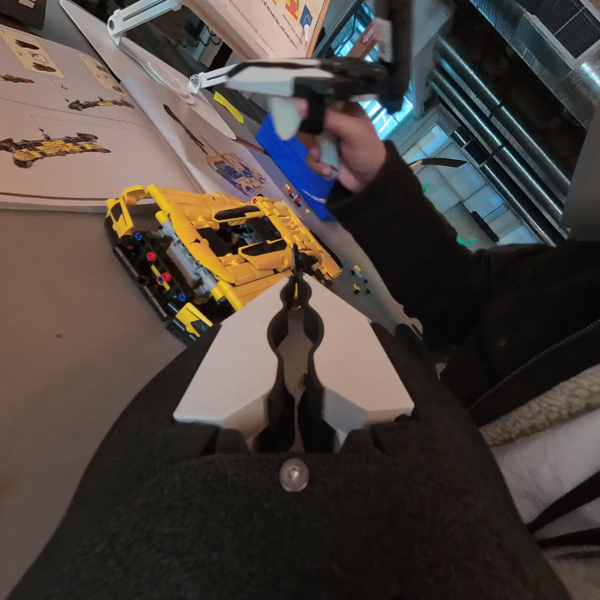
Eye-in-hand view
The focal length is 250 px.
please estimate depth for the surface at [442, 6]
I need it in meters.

3.981 meters

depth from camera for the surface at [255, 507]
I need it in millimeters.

45 millimeters

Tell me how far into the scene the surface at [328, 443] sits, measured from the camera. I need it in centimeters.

19.1 centimeters

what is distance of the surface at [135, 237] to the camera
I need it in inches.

6.3 inches

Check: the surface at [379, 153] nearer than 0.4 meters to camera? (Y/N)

Y

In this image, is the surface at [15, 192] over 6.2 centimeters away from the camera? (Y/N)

Y

